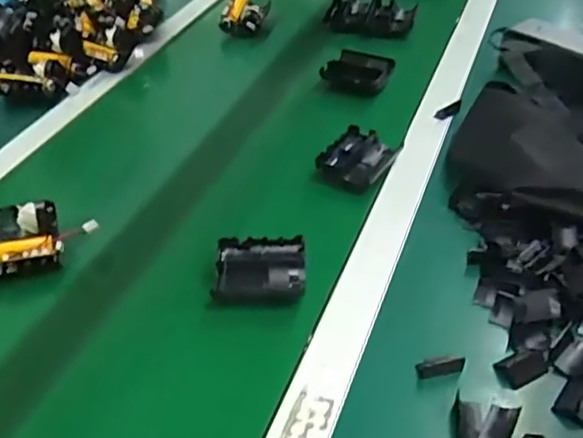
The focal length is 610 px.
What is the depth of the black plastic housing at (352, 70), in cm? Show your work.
Endpoints: (320, 68), (387, 82)
Physical size ≈ 9.0 cm
Size in the image = √((387 − 320)² + (82 − 68)²) = 68 px
Distance = focal length × physical size ÷ size in the image = 610 × 9.0 ÷ 68 = 80.7 cm
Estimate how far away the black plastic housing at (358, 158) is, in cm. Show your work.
Endpoints: (375, 131), (328, 181)
Physical size ≈ 7.4 cm
Size in the image = √((375 − 328)² + (181 − 131)²) = 69 px
Distance = focal length × physical size ÷ size in the image = 610 × 7.4 ÷ 69 = 65.4 cm
